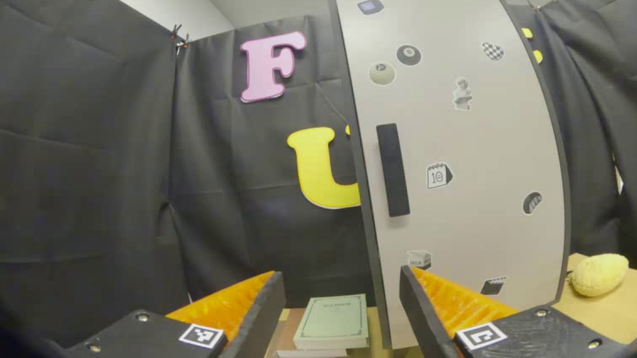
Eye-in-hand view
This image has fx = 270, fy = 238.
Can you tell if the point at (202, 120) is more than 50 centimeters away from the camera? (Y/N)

Y

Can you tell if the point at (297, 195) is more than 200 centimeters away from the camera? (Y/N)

N

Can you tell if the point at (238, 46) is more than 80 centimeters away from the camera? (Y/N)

Y

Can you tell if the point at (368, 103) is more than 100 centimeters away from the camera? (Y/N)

N

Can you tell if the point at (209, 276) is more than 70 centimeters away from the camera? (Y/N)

Y

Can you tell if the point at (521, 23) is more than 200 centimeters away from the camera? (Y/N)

N

